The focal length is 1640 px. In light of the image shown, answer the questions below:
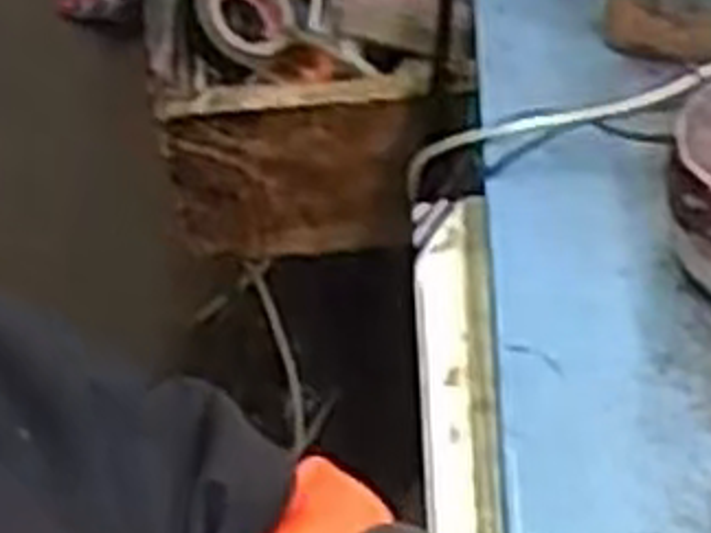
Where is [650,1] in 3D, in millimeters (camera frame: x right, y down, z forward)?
(100, -90, 547)

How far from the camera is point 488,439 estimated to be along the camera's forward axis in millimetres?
515

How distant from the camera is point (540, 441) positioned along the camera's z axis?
0.478 metres

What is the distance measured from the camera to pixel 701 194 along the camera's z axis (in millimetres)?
463

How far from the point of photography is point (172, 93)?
0.691 m

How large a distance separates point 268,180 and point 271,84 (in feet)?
0.140

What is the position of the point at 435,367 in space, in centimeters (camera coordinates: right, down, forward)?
(2.6, 3.3, 53.0)

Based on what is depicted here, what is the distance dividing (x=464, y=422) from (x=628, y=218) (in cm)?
8.6

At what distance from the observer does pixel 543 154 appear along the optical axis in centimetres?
54.0

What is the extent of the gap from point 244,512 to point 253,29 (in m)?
0.440

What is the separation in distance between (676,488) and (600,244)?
3.75 inches

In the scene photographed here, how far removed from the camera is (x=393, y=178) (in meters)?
0.721

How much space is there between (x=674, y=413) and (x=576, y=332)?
40mm

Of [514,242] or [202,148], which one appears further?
[202,148]

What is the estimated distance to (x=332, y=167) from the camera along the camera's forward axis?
0.715m

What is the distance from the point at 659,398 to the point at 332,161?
0.265 metres

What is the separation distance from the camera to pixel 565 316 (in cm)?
50.0

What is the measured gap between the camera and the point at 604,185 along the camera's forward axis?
21.40 inches

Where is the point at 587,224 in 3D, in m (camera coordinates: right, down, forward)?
(0.075, -0.014, 0.531)
